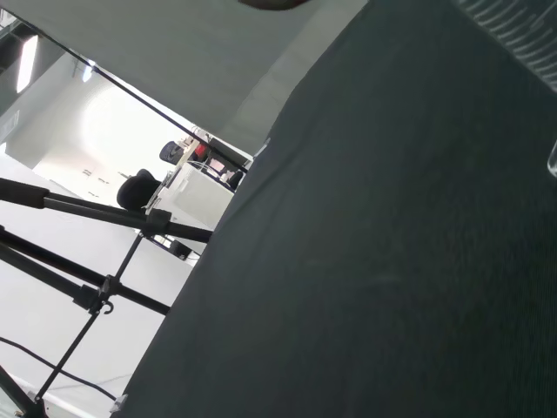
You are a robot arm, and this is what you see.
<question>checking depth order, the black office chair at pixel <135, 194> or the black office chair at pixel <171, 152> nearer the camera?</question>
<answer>the black office chair at pixel <135, 194></answer>
